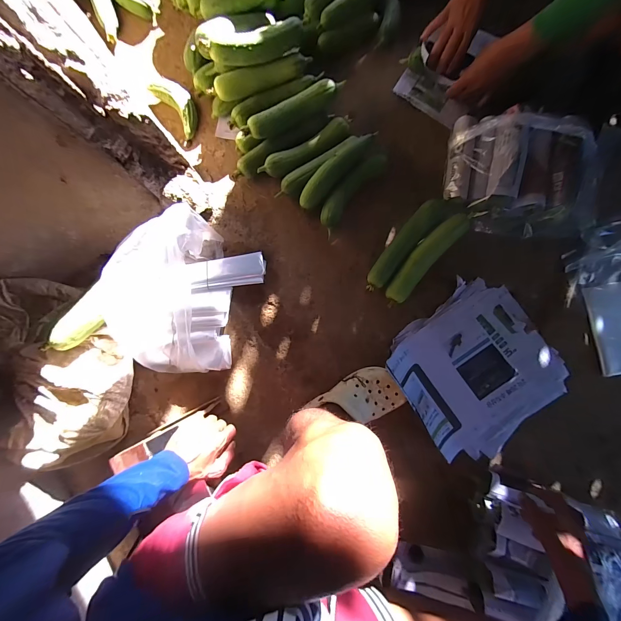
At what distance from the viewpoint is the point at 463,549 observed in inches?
24.45

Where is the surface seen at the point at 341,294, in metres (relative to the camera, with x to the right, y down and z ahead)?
(0.076, -0.040, 0.701)

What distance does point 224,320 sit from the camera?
2.197ft

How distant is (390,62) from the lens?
0.724m

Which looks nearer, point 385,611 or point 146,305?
point 385,611

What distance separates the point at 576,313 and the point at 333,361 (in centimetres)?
59.6

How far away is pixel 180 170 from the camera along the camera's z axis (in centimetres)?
66.0

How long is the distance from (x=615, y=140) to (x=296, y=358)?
100.0 centimetres

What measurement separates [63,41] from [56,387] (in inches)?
24.04

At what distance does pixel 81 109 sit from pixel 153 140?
0.123m

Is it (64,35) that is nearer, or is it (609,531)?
(64,35)

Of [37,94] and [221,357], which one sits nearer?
[37,94]

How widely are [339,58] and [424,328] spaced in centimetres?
70.9

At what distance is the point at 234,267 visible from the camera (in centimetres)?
70.2

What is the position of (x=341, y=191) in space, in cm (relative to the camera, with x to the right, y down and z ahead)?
(7.3, -27.9, 66.1)

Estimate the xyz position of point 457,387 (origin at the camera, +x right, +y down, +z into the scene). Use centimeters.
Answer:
(34.4, 17.9, 66.2)

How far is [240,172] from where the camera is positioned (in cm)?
69.7

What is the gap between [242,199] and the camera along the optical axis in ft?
2.369

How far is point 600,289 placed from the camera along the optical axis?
0.657 meters

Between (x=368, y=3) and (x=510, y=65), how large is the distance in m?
0.368

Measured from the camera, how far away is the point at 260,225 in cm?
73.0
